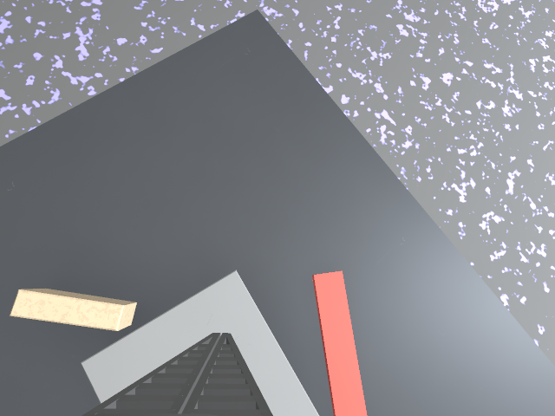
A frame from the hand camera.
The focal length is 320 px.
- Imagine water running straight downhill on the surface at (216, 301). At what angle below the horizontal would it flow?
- approx. 0°
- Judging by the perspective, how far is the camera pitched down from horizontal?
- approx. 74°
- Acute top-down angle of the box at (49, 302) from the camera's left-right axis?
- approx. 9°
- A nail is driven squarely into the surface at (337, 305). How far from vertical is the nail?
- approx. 0°
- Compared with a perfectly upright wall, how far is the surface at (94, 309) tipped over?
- approx. 90°
